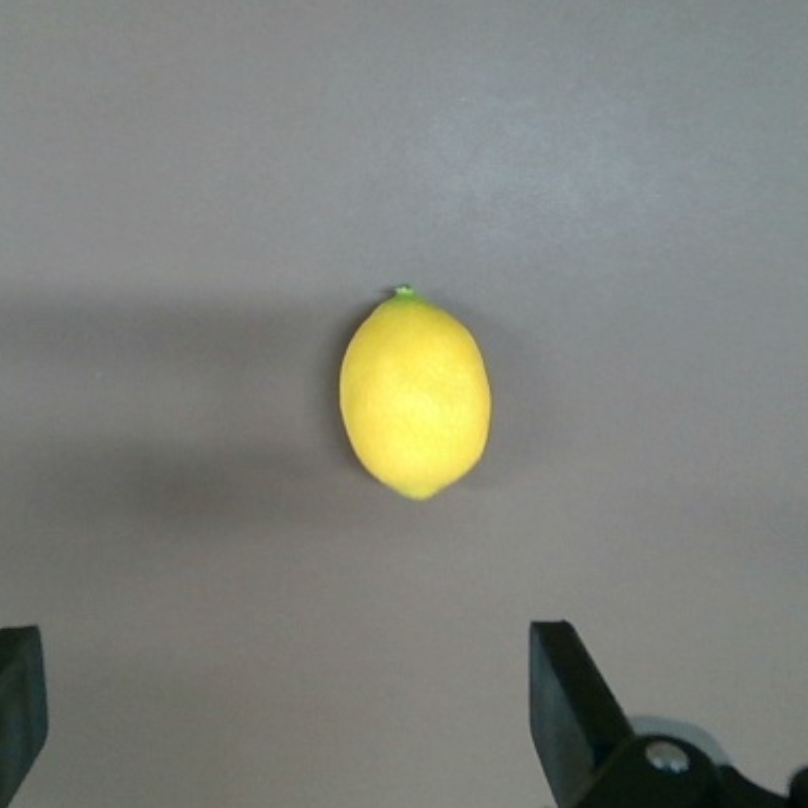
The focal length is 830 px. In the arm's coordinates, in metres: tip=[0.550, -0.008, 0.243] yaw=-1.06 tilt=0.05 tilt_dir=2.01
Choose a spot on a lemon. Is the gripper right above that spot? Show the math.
Lemon: pixel (411, 383)
Spot straight below the gripper: (341, 402)
Offset right in the image ≈ 0.031 m
Offset up in the image ≈ 0.019 m
Image right, in the arm's axes = (cos(yaw), sin(yaw)) = (cos(-1.06), sin(-1.06)) = (0.489, -0.872)
Image up, in the arm's axes = (-sin(yaw), cos(yaw)) = (0.872, 0.489)
Move = offset right × image right + offset up × image up = 0.031 × (0.489, -0.872) + 0.019 × (0.872, 0.489) = (0.032, -0.018) m
New position = tip + move = (0.550, -0.008) + (0.032, -0.018) = (0.582, -0.026) m
Length of the move = √(0.032² + (-0.018)²) = 0.037 m
Lined up (within 0.02 m)? 0.037 ≥ 0.02, so no
